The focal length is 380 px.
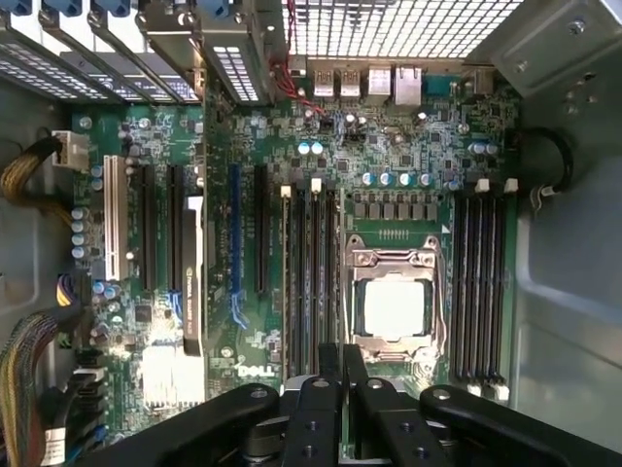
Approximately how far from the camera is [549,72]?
0.195 meters

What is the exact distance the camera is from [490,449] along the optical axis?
0.088m

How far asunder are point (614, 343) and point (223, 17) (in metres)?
0.242

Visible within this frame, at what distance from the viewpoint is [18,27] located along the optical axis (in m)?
0.164

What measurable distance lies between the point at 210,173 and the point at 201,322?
8.2cm

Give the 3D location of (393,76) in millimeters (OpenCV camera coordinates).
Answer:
(54, -105, 247)

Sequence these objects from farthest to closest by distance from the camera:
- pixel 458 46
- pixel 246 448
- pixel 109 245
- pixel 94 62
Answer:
pixel 109 245 > pixel 458 46 > pixel 94 62 > pixel 246 448

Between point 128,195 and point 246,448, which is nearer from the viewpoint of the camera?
point 246,448

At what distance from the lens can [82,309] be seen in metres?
0.228

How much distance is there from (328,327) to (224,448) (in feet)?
0.631

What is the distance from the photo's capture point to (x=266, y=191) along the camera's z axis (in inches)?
10.71

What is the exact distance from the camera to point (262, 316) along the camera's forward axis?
281mm

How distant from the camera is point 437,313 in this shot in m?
0.281

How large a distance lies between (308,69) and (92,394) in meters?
0.273

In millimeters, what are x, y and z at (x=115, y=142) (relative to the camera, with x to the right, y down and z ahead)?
(-139, -68, 271)

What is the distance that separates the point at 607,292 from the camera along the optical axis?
0.643 ft

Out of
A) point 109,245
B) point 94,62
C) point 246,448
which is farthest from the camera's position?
point 109,245

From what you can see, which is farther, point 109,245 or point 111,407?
point 111,407

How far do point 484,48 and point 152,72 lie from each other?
0.190 m

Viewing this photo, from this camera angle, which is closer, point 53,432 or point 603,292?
point 603,292

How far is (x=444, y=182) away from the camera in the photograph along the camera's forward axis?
27.7 centimetres

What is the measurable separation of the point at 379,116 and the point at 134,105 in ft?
0.575

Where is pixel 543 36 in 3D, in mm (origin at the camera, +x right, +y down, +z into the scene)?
(109, -94, 177)
